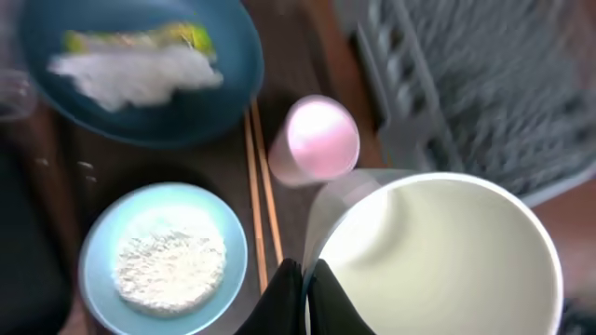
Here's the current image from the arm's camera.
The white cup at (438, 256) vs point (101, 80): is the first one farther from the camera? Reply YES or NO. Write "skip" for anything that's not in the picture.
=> NO
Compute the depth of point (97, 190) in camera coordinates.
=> ~269mm
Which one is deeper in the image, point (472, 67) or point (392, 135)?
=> point (472, 67)
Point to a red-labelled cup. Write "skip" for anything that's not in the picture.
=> skip
